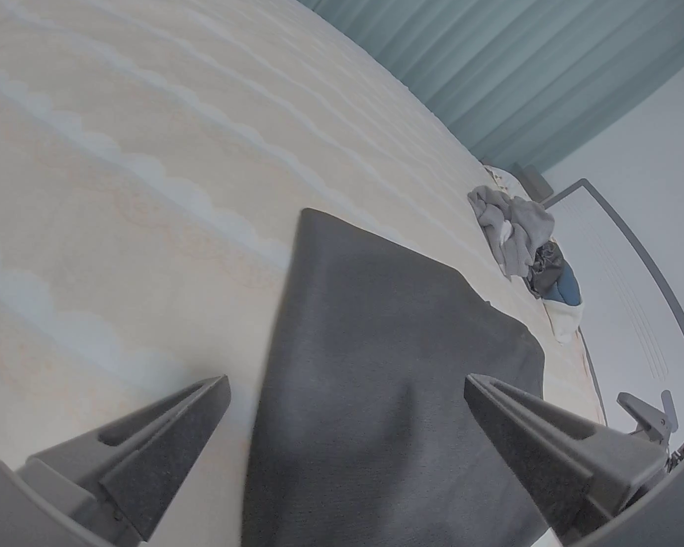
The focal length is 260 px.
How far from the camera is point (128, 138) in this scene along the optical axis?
10.1 cm

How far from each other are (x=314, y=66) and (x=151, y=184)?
0.353 m

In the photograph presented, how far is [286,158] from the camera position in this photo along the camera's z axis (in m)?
0.175

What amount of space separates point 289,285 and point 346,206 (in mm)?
92

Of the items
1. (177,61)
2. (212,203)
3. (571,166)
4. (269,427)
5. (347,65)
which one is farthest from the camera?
(571,166)

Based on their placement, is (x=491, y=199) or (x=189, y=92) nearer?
(x=189, y=92)

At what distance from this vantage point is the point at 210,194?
0.122 m

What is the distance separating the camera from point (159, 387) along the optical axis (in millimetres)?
75

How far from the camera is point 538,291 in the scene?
1.743ft

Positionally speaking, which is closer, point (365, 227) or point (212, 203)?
point (212, 203)

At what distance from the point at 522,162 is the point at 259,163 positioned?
182.0 centimetres

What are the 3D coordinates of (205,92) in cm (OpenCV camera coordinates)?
(-10.3, -13.4, 15.2)

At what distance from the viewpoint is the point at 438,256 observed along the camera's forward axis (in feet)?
0.862

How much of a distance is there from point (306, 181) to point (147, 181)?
0.346 feet

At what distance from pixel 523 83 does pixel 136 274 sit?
1748 mm

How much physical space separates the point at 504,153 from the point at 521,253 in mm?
1377

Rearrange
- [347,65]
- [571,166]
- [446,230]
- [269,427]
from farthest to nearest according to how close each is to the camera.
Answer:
[571,166]
[347,65]
[446,230]
[269,427]

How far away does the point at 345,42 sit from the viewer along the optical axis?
26.48 inches

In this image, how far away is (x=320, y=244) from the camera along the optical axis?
0.149m

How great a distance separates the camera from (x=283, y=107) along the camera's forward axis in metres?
0.206

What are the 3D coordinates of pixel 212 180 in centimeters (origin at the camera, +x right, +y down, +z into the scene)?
(-7.1, -5.0, 12.6)

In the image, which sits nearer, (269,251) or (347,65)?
(269,251)

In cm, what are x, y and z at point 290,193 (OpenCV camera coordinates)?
(-3.4, -5.2, 16.1)
